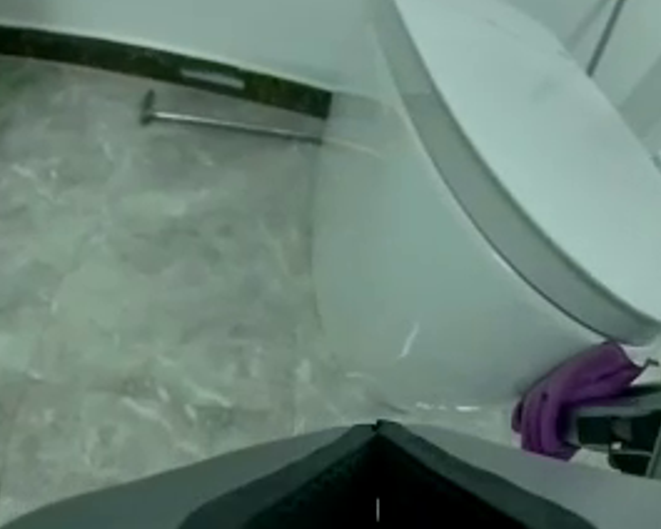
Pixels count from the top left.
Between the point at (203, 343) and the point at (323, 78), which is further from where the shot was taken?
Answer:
Looks like the point at (323, 78).
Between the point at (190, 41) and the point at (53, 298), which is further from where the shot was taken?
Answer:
Looks like the point at (190, 41).
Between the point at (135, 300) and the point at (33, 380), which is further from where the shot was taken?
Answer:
Looks like the point at (135, 300).
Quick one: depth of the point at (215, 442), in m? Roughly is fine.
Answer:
0.54 meters, roughly.
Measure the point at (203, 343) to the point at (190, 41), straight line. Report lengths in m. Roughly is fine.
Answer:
0.78 meters or so.
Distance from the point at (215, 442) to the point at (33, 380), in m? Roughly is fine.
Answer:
It's about 0.29 meters.
